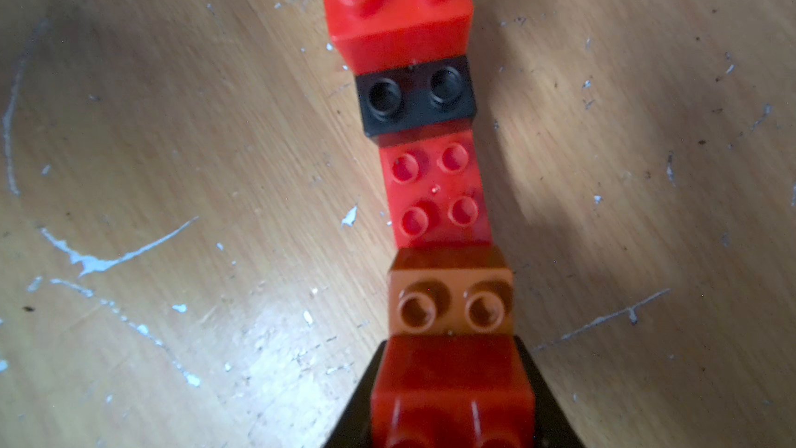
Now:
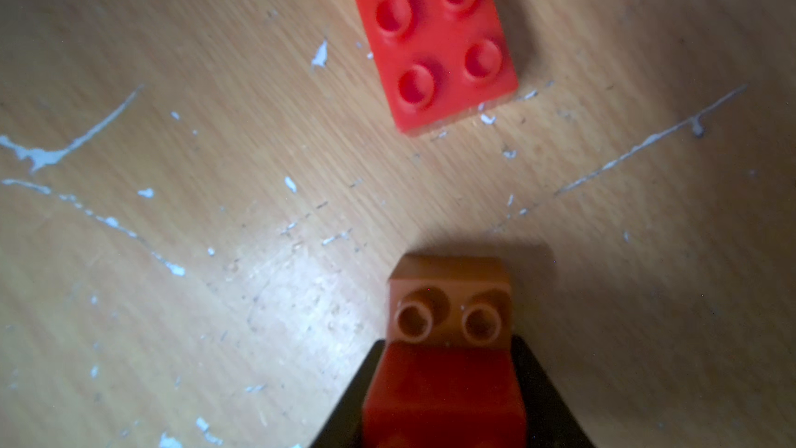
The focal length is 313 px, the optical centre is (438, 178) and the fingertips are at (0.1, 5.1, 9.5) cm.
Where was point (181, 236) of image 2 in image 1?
[203, 350]
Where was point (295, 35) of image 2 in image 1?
[332, 197]
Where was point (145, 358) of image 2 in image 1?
out of view
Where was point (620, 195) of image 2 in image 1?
[572, 362]
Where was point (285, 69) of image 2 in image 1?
[319, 223]
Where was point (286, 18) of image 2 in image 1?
[327, 184]
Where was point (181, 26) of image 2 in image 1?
[240, 175]
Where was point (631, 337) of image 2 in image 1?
out of view
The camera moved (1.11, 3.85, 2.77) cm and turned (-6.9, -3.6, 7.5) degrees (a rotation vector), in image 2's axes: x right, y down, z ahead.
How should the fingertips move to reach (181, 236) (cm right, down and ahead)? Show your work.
Match in image 1: (203, 350)
Lens distortion: small, but non-square pixels can throw off triangulation
Depth by eye ~ 10.2 cm
Right of the camera = (x - centre x) * depth / focal length = (181 - 438) * 10.2 / 313 = -8.4 cm
Down from the camera = (y - centre y) * depth / focal length = (236 - 178) * 10.2 / 313 = 1.9 cm
From the fingertips = (right, down, depth) - fingertips = (-8.4, 1.9, 10.2) - (0.1, 5.1, 9.5) = (-8.5, -3.2, 0.7) cm
Between the fingers? no
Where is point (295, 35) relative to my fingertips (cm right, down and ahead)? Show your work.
Match in image 1: (332, 197)
Lens distortion: small
Without the rotation = (332, 197) rotated by (6.9, 3.6, -7.5) degrees = (355, 171)
Parallax in y = 171 - 35 = 136 px
Pixels from centre = 171 - 178 = -7 px
Depth = (focal length * move down - pixels from centre * move ahead) / parallax = (313 * 3.85 - (-7) * 2.77) / 136 = (1205.05 - (-19.39)) / 136 = 1224.44 / 136 = 9.0 cm
Right of the camera ~ -4.1 cm
Down from the camera ~ -3.9 cm
From the fingertips = (right, down, depth) - fingertips = (-4.1, -3.9, 9.0) - (0.1, 5.1, 9.5) = (-4.2, -9.0, -0.5) cm
Between the fingers? no
